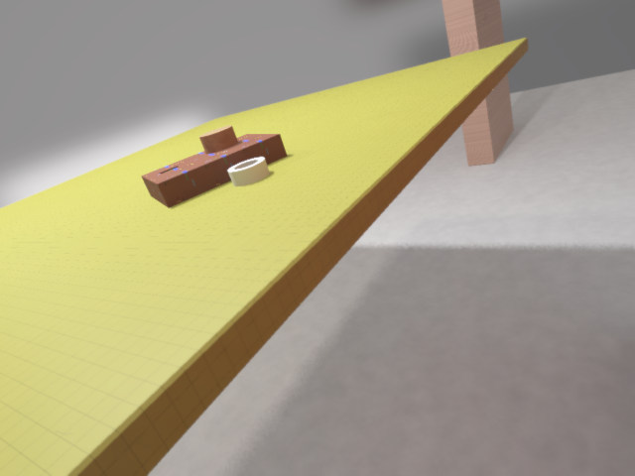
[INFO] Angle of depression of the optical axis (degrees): 23
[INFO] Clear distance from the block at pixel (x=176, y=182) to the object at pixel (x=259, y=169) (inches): 0.5
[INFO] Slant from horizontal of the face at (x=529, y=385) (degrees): 0
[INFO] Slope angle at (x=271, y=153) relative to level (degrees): 90
